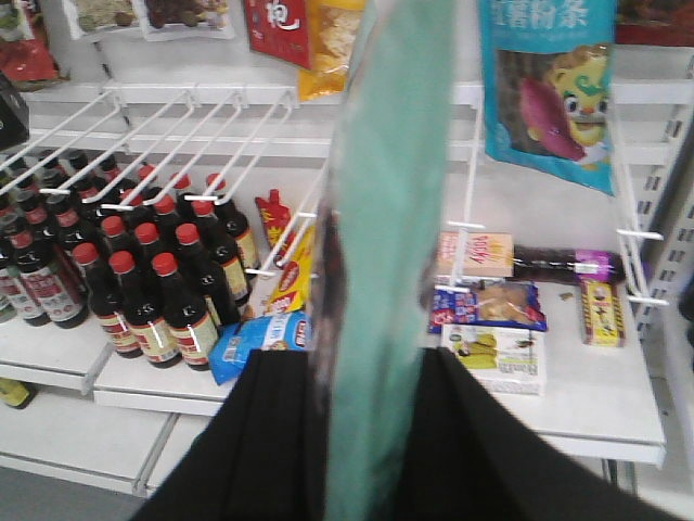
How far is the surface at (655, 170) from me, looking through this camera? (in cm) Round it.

83 cm

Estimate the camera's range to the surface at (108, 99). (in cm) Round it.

89 cm

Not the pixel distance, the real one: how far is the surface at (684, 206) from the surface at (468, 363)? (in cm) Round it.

43 cm

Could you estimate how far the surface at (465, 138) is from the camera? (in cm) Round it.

83 cm

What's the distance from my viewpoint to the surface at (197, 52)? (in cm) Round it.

83 cm

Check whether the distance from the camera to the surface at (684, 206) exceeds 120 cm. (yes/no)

No

